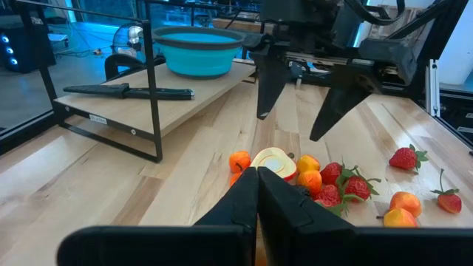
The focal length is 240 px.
which way to nudge the arm for the small orange fruit at column 309, row 180, left or right
=> Right.
Which way should you move, and how far in each direction, so you point directly at the blue bowl at column 199, row 49?
=> Left: 8.3 centimeters, up: 5.5 centimeters.
The blue bowl at column 199, row 49: still ahead of the fingertips after they advance 20 centimeters in the direction they face? Answer yes or no.
=> Yes.
Distance-wise, which is closer to the fingertips: the wooden board at column 128, row 111 or the knife at column 119, row 91?
=> The wooden board.
What advance is still needed to bring the fingertips level with the small orange fruit at column 309, row 180?
=> Approximately 16.3 centimeters.
Check the wrist cam and decide if the hand goes up or down to aim at the small orange fruit at column 309, row 180.
=> Down.
